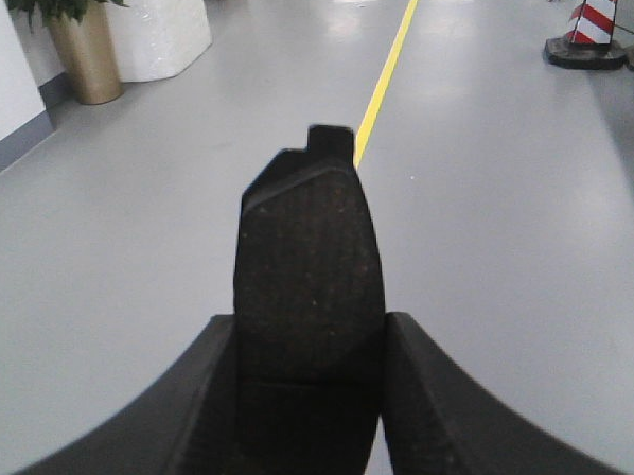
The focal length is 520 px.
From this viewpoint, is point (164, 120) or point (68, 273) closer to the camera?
point (68, 273)

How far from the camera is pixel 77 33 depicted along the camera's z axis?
2.506 m

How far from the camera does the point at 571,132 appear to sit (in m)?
2.249

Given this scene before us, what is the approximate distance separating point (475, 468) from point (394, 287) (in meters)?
1.508

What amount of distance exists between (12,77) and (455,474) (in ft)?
8.627

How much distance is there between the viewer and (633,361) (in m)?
1.337

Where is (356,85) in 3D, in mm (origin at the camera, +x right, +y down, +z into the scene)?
(208, -801, 2735)

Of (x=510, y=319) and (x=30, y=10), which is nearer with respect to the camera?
(x=510, y=319)

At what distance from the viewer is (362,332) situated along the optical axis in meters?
0.121

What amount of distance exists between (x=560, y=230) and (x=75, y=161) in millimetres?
1953

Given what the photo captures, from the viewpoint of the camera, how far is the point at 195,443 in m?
0.082

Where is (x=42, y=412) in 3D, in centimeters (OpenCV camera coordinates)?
(-66.8, 42.8, 129.2)

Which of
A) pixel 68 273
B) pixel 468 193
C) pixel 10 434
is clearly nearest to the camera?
pixel 10 434

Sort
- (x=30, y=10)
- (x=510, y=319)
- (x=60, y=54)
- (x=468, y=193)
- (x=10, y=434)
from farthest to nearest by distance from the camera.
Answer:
(x=60, y=54)
(x=30, y=10)
(x=468, y=193)
(x=510, y=319)
(x=10, y=434)

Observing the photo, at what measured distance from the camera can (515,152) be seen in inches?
84.13

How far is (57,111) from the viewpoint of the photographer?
2.722 m

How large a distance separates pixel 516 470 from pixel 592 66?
315.8 centimetres

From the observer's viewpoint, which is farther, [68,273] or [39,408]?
[68,273]

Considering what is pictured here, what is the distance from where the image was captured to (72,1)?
228.3cm

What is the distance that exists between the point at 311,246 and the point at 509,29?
3643 mm

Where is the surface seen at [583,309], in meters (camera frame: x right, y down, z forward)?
(0.735, 0.197, 1.474)

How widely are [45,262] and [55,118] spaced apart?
1.217 meters

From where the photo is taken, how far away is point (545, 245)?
168.8cm
